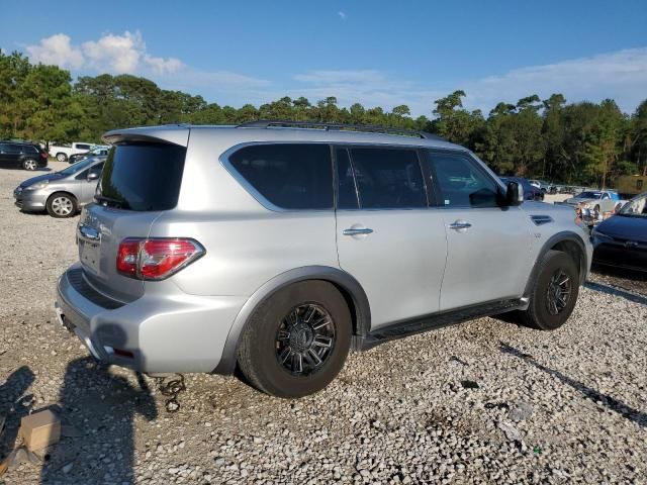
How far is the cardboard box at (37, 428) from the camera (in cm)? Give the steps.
Opposite edges: (38, 410), (38, 452)
Real span ~ 23.1 cm
Apparent span = 452 - 410 = 42 px
Focal length ~ 510 px
Depth = focal length * real span / apparent span = 510 * 23.1 / 42 = 280.5 cm
